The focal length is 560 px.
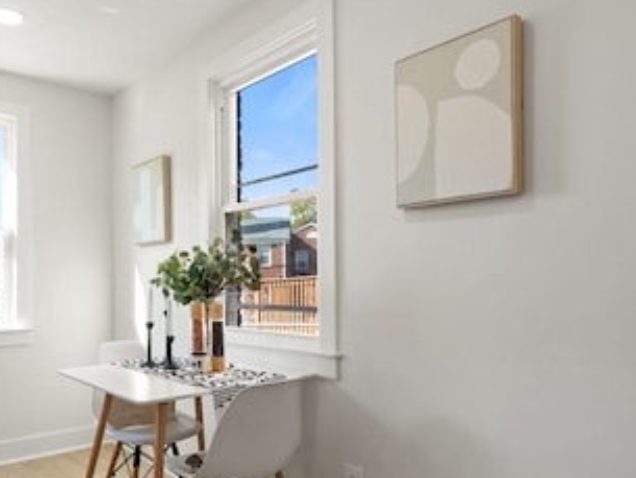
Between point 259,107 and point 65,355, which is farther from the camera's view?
point 65,355

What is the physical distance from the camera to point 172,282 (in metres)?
2.39

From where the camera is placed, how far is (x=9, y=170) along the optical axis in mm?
3370

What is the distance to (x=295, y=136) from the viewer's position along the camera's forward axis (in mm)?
2673

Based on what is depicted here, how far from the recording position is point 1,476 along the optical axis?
2.87 meters

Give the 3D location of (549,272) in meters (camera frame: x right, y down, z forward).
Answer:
(0.63, 0.10, 1.73)

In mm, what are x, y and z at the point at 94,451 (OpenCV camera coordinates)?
(-1011, 963, 2350)

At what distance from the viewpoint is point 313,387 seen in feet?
7.70

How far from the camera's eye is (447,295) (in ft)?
6.40

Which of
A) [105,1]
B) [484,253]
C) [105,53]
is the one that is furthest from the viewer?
[105,53]

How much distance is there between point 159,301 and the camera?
332 cm

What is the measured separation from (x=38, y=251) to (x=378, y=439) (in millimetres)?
2483

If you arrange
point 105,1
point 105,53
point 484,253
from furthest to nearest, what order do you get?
point 105,53 > point 105,1 > point 484,253

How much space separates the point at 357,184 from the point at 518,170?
633mm

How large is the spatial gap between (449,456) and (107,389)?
47.4 inches

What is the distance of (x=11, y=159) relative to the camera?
132 inches

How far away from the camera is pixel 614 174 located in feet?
5.36

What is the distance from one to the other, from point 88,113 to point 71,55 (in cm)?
62

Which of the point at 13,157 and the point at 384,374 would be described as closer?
the point at 384,374

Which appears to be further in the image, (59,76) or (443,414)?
(59,76)

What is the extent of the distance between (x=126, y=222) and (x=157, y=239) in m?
0.50

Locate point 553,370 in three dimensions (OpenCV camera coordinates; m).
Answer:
(0.65, 0.38, 1.71)

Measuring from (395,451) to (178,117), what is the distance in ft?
7.06
